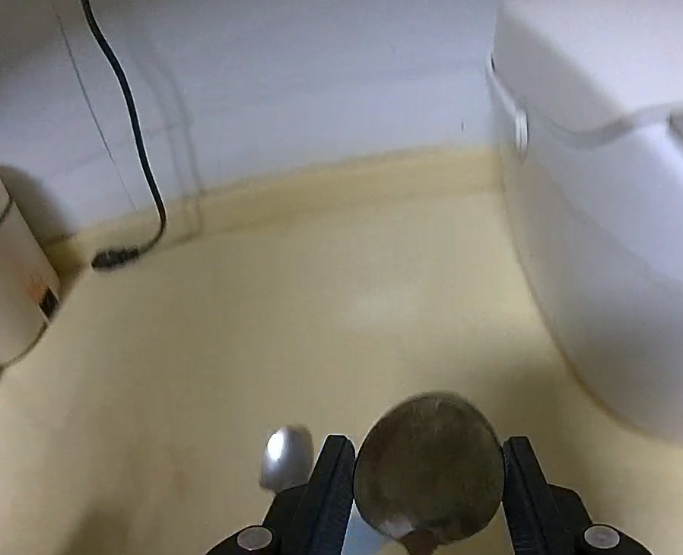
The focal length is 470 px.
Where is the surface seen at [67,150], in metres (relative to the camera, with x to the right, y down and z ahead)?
(-0.315, -0.148, 0.449)

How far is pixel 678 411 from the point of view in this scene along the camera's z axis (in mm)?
191

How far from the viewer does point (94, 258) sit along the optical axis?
508 mm

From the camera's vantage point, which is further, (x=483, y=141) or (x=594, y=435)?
(x=483, y=141)

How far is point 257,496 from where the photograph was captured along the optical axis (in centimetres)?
25.1

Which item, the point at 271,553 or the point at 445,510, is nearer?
the point at 271,553

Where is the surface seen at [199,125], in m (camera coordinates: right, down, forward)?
(-0.148, -0.155, 0.443)

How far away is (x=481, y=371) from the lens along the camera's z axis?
28.4 centimetres

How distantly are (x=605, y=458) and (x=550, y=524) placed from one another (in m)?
0.19

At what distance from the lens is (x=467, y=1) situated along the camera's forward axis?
0.36m

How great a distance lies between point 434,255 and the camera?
15.24 inches

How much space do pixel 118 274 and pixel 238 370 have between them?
250mm

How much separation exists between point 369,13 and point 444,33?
0.234 feet

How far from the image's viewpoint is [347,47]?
0.39m

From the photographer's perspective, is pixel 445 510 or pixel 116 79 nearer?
pixel 445 510

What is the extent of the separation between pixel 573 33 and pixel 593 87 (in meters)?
0.04

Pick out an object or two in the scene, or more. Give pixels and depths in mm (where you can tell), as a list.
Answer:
- yellow counter (248, 346): 353 mm
- black cord (119, 65)
- dull metal spoon (427, 480): 95 mm

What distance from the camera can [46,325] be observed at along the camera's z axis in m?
0.46
